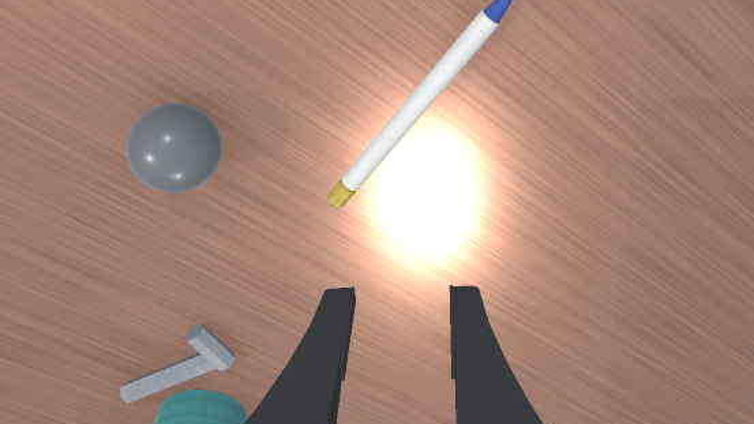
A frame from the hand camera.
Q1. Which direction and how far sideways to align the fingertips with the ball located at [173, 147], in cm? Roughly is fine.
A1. left 7

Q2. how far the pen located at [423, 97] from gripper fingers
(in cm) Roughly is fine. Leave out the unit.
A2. 9

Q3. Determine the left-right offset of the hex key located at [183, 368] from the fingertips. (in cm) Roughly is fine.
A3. left 10

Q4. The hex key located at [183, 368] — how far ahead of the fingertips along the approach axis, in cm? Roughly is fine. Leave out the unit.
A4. 9

